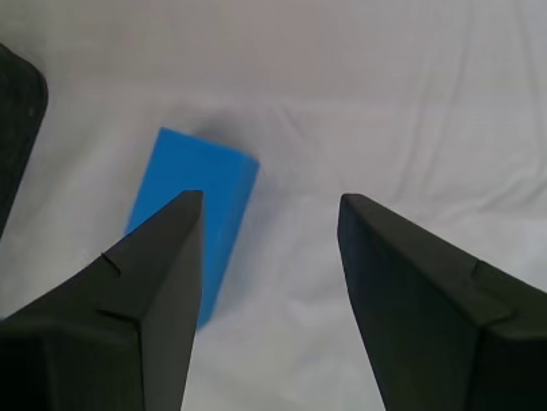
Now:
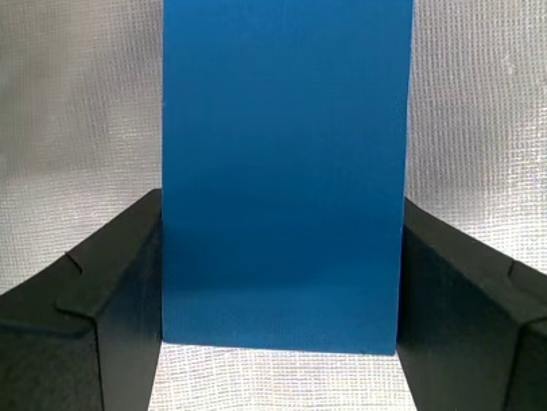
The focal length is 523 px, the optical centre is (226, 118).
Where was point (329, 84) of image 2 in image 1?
[169, 167]
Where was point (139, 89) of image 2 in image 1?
[114, 168]
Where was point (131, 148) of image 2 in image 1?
[104, 195]
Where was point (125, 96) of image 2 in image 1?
[107, 170]
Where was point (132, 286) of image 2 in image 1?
on the gripper
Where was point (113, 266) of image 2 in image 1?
on the gripper
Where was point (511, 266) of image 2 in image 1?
on the gripper
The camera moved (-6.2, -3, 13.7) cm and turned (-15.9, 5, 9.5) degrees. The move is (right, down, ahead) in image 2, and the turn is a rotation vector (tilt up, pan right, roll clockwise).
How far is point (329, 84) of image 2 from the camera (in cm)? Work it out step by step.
In image 1: (169, 167)
Lens distortion: small
With the camera's turn undone = (169, 167) rotated by (15.9, -5, -9.5) degrees = (118, 34)
Parallax in x = 118 - 329 = -211 px
Pixels from centre = 118 - 226 = -108 px
Depth = (focal length * move right - pixels from centre * move ahead) / parallax = (523 * (-6.2) - (-108) * 13.7) / (-211) = (-3242.6 - (-1479.6)) / (-211) = -1763 / (-211) = 8.4 cm
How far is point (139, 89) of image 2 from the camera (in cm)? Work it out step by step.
In image 1: (114, 168)
Lens distortion: small
With the camera's turn undone = (114, 168) rotated by (15.9, -5, -9.5) degrees = (62, 44)
Parallax in x = 62 - 139 = -77 px
Pixels from centre = 62 - 226 = -164 px
Depth = (focal length * move right - pixels from centre * move ahead) / parallax = (523 * (-6.2) - (-164) * 13.7) / (-77) = (-3242.6 - (-2246.8)) / (-77) = -995.8 / (-77) = 12.9 cm
